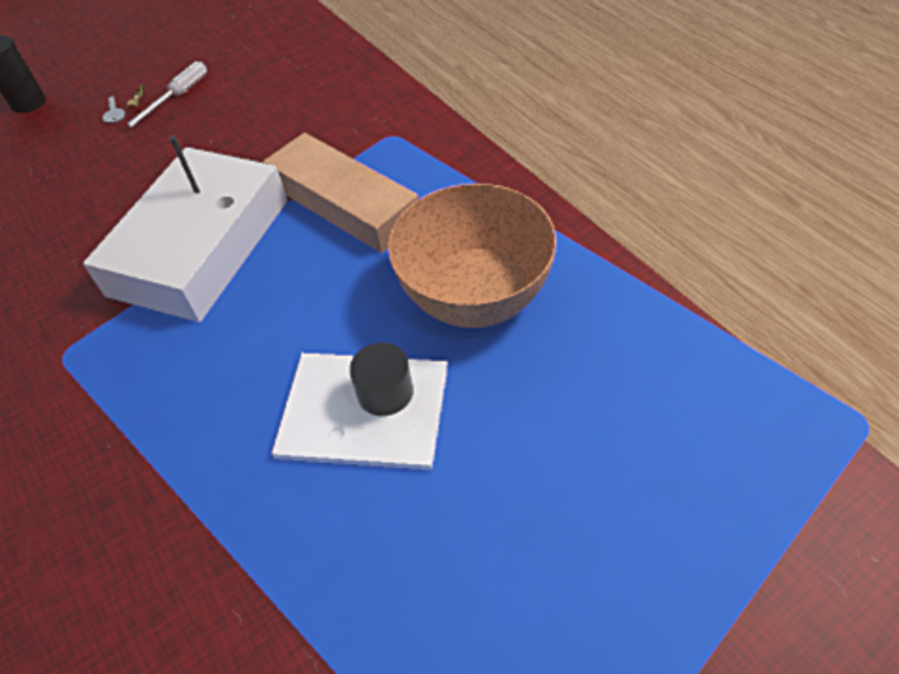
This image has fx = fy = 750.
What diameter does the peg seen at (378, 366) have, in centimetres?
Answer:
5.0
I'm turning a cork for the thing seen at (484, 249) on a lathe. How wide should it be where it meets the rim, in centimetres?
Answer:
14.9
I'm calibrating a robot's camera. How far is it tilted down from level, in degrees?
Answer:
53
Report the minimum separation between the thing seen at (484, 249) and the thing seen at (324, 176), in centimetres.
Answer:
4.0
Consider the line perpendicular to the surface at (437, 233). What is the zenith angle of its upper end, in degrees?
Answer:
64
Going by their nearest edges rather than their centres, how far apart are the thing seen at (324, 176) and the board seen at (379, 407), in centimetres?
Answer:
13.6
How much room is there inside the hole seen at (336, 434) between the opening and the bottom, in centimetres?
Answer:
0.4
